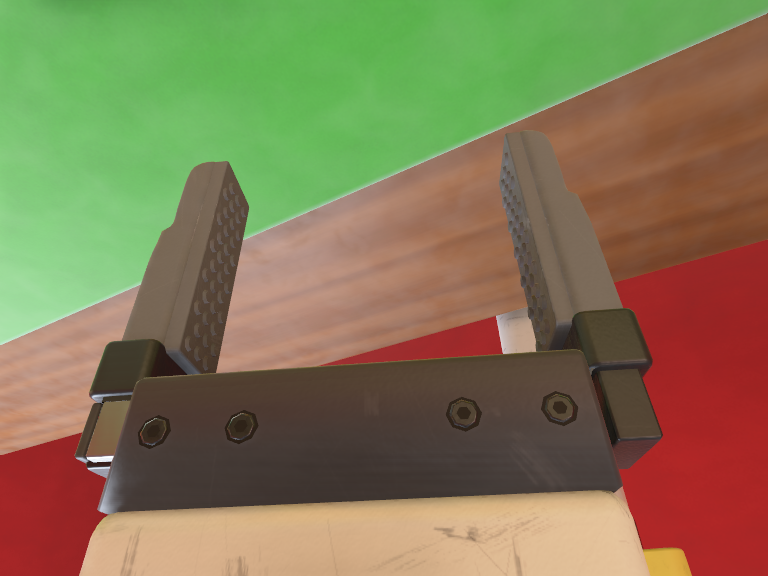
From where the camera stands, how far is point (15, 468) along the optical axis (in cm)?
204.7

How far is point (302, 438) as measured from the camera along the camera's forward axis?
6.7 centimetres

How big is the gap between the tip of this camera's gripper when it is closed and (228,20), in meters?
0.21

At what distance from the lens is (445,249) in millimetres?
474

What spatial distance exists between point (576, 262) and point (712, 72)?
1.096 feet

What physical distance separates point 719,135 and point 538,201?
1.193 ft

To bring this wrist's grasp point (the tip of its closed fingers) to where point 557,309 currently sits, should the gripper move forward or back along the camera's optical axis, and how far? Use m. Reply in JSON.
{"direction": "back", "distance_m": 0.040}

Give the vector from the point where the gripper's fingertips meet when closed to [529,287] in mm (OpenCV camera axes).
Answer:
(35, 30, -24)

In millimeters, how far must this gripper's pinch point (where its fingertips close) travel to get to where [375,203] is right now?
299

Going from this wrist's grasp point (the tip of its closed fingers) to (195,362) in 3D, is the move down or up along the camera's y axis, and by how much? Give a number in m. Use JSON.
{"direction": "down", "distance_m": 0.046}

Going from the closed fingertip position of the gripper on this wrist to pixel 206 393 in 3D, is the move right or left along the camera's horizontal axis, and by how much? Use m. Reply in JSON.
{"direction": "left", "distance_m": 0.023}

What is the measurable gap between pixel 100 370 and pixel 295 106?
270mm

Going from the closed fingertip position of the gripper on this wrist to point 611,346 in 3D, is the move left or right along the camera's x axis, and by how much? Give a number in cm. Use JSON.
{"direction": "right", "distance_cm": 4.2}

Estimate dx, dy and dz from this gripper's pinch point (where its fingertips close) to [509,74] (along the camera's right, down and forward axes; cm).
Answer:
(8.3, -10.4, 17.7)

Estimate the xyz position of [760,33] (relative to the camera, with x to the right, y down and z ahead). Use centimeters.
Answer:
(24.0, -16.3, 30.7)

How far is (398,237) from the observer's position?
459 mm

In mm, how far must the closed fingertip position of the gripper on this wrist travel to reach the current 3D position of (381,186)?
285

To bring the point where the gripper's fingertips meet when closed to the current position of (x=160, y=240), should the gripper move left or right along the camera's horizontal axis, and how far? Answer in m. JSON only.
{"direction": "left", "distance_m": 0.046}

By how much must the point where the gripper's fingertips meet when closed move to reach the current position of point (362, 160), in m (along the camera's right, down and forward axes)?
(-0.012, -0.064, 0.229)

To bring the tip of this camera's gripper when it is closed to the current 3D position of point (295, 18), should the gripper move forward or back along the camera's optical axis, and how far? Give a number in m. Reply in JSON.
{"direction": "forward", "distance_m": 0.147}
